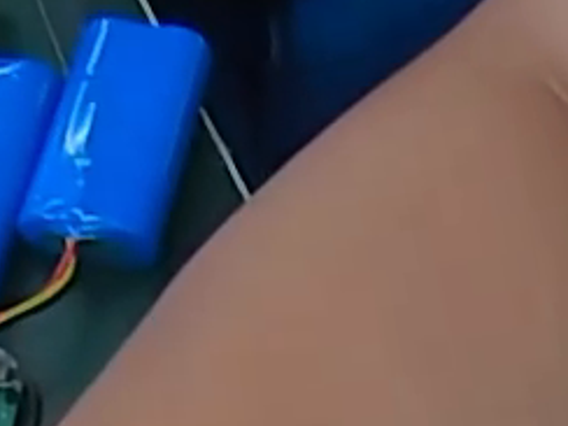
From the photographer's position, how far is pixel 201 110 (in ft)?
1.164

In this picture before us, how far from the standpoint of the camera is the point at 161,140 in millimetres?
343

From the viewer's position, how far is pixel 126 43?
34.9 centimetres

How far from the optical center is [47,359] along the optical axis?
33.1 centimetres

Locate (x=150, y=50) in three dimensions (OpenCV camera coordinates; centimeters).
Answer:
(-3.5, -4.3, 35.1)

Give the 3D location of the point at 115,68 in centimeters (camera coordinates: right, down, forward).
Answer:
(-4.4, -3.7, 34.5)

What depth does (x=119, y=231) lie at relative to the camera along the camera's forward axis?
0.316 m

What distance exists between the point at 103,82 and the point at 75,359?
0.071m

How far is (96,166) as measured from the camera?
0.329 metres

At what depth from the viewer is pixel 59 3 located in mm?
384

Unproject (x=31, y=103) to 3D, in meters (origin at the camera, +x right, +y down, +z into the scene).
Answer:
(-0.067, -0.029, 0.354)

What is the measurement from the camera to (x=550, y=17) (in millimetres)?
285

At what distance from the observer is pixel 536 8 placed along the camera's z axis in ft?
0.948
